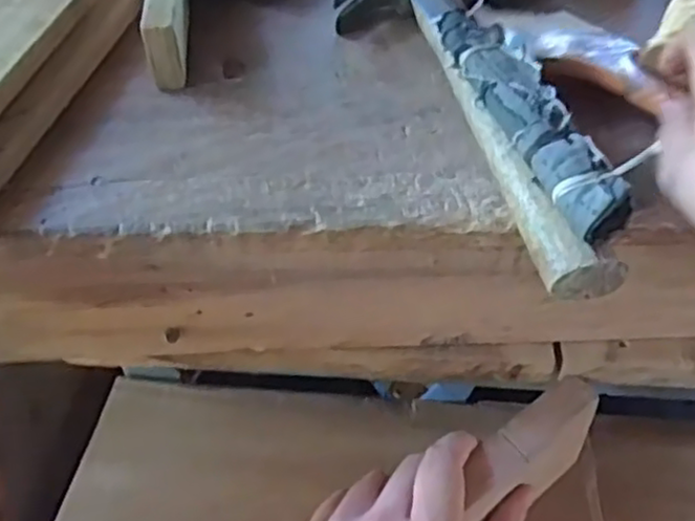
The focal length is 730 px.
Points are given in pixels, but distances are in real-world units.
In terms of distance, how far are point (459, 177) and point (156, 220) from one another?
15.3 centimetres

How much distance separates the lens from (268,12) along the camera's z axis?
1.599ft

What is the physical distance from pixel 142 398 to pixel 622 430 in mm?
314

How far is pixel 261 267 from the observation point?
375 millimetres

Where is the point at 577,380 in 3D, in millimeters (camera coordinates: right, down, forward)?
(134, 69, 426)

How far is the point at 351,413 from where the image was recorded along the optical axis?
1.590ft

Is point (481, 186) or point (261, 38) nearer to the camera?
point (481, 186)

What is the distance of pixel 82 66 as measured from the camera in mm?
423

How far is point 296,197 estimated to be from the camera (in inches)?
14.39

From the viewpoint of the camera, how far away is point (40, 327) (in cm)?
40.2

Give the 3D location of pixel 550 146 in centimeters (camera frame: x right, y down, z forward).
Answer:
(9.2, -5.1, 32.6)

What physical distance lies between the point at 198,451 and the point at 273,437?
0.046 metres

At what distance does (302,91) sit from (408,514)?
239mm

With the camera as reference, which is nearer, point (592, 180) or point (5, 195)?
point (592, 180)

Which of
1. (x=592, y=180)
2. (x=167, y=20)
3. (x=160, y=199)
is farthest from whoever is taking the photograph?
(x=167, y=20)

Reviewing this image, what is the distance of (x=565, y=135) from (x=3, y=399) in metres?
0.720

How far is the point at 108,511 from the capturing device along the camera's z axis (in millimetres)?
415

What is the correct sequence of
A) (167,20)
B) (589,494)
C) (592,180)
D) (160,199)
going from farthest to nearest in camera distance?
(589,494) > (167,20) > (160,199) > (592,180)

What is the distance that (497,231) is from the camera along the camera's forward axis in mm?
360

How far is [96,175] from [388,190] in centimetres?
15.0

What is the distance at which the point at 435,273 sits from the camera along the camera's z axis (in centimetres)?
38.3

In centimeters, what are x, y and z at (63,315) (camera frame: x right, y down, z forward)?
(-15.1, 2.9, 39.4)

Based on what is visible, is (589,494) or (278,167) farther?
(589,494)
